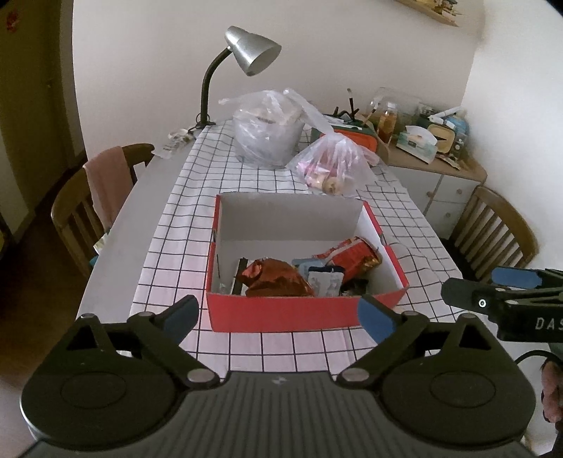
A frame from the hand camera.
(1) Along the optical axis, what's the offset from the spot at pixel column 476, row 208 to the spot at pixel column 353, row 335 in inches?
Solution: -23.2
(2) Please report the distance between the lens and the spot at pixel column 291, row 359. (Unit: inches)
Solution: 13.9
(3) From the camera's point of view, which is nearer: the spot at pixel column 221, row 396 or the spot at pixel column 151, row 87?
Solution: spot at pixel column 221, row 396
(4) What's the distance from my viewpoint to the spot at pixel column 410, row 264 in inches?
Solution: 20.2
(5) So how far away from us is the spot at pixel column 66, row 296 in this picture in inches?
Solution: 45.3
